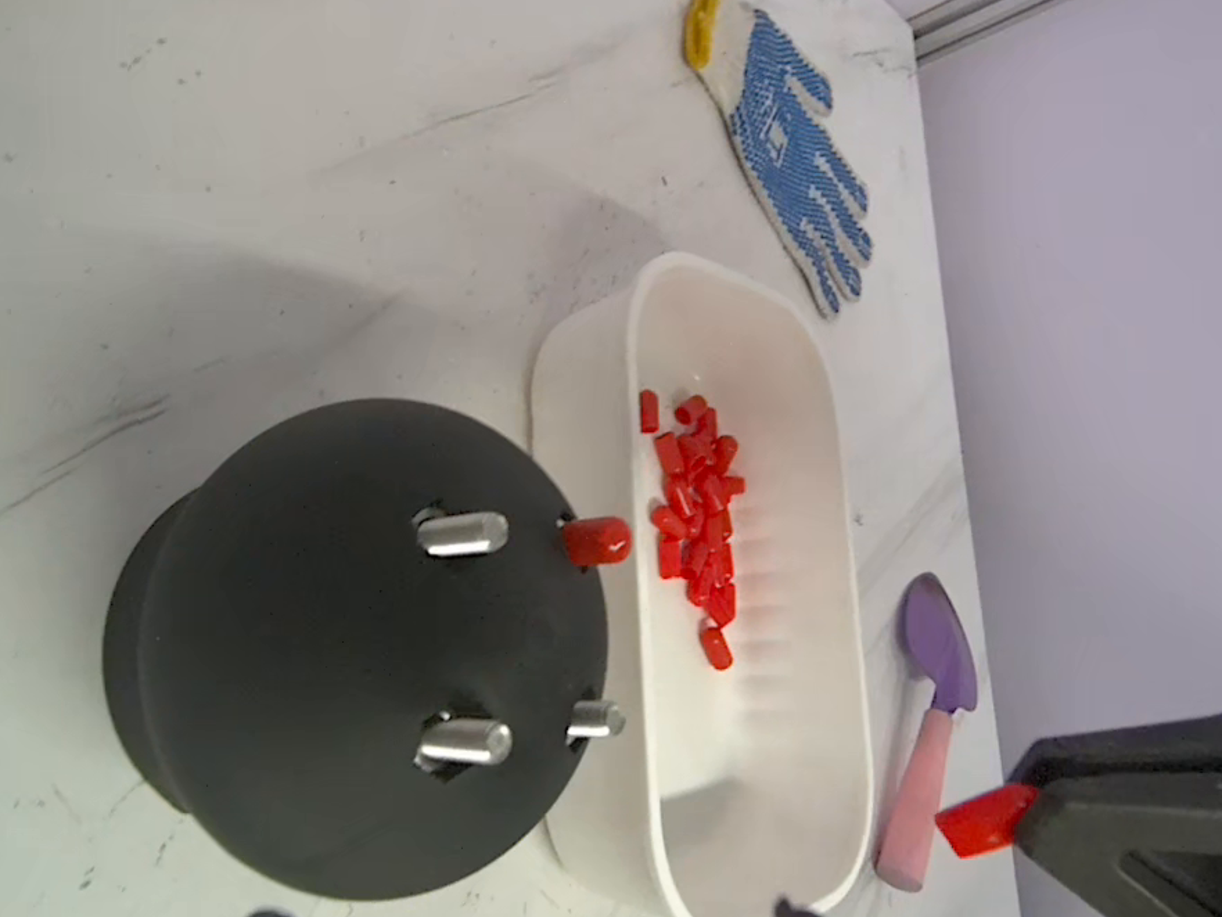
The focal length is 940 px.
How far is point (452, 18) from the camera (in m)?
0.394
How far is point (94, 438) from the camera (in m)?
0.263
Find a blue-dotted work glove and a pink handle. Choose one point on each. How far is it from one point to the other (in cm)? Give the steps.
Blue-dotted work glove: at (769, 92), depth ≈ 58.0 cm
Pink handle: at (935, 750), depth ≈ 57.2 cm
Difference in the image plane ≈ 39.3 cm
Depth difference = 58.0 − 57.2 = 0.8 cm
Total distance = √(difference in the image plane² + depth difference²) = √(39.3² + 0.8²) = 39.3 cm
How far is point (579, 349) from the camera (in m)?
0.366
